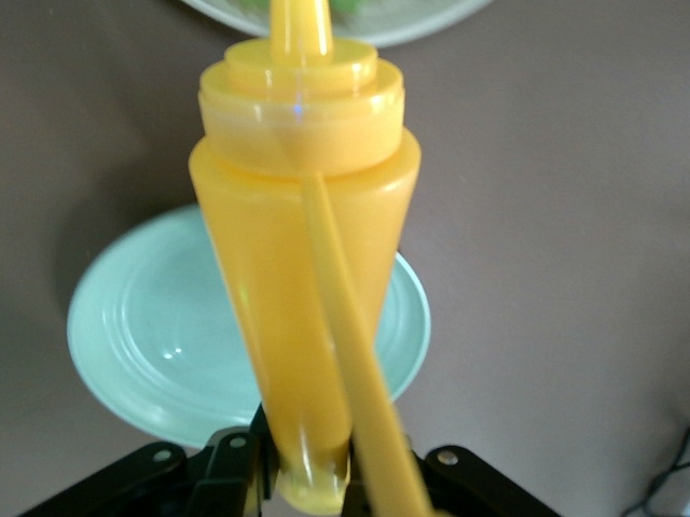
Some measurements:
the mint-green plate seen at x=141, y=345 range from camera (centimetres)	25.0
point x=204, y=368 depth (centimetres)	27.2
point x=163, y=135 vs the yellow squeeze bottle seen at x=303, y=270 nearer	yellow squeeze bottle seen at x=303, y=270
point x=163, y=135 to the yellow squeeze bottle seen at x=303, y=270 dist (centimetres)	14.1
point x=178, y=139 camera range (centimetres)	19.1
